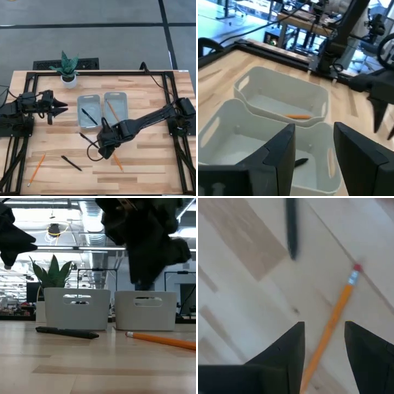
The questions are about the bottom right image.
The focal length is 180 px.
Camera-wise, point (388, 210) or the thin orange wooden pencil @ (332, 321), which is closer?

Point (388, 210) is in front.

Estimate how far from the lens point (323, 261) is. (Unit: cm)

The camera is 16.7 cm from point (323, 261).

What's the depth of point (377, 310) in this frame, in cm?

The depth is 16.3 cm.

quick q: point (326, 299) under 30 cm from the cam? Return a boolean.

True

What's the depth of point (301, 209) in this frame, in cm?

Roughly 16.3 cm from the viewpoint.

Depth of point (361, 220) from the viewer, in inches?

About 5.9 in.

